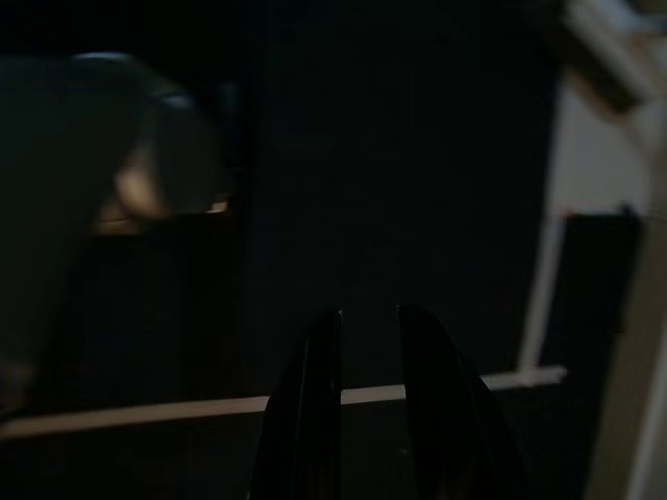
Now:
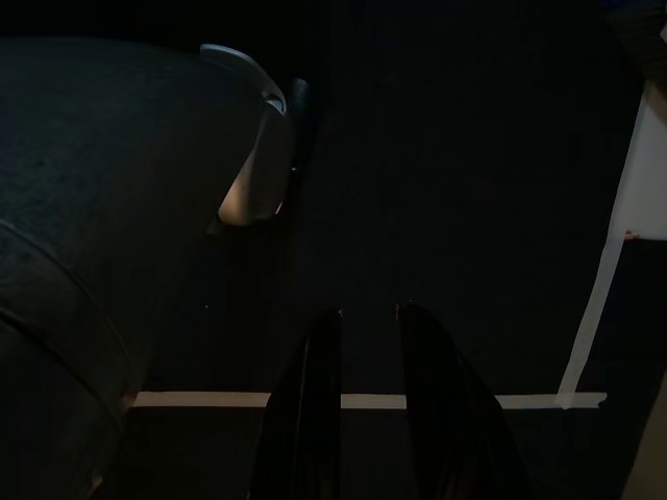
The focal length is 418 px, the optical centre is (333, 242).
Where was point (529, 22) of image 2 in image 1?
[447, 17]
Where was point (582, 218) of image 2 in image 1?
[519, 199]
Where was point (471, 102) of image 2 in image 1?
[401, 97]
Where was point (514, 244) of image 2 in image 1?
[458, 229]
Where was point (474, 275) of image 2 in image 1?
[423, 262]
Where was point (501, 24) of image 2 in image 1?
[421, 21]
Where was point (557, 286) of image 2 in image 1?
[503, 267]
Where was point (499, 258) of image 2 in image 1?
[445, 244]
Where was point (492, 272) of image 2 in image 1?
[440, 258]
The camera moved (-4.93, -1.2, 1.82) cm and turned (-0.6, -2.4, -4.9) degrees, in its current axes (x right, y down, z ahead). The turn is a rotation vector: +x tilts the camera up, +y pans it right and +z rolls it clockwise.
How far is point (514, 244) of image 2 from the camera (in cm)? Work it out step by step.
Match in image 1: (458, 229)
Lens distortion: small
Without the rotation = (458, 229) rotated by (0.6, 2.4, 4.9) degrees = (478, 236)
Shift in x = 478 - 514 = -36 px
Pixels from centre = 478 - 333 = 145 px
Depth = (focal length * move right - pixels from centre * move ahead) / shift = (418 * (-4.93) - 145 * 1.82) / (-36) = (-2060.74 - 263.9) / (-36) = -2324.64 / (-36) = 64.6 cm
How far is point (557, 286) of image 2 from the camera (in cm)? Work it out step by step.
Match in image 1: (503, 267)
Lens distortion: small
Without the rotation = (503, 267) rotated by (0.6, 2.4, 4.9) degrees = (521, 278)
Shift in x = 521 - 557 = -36 px
Pixels from centre = 521 - 333 = 188 px
Depth = (focal length * move right - pixels from centre * move ahead) / shift = (418 * (-4.93) - 188 * 1.82) / (-36) = (-2060.74 - 342.16) / (-36) = -2402.9 / (-36) = 66.7 cm
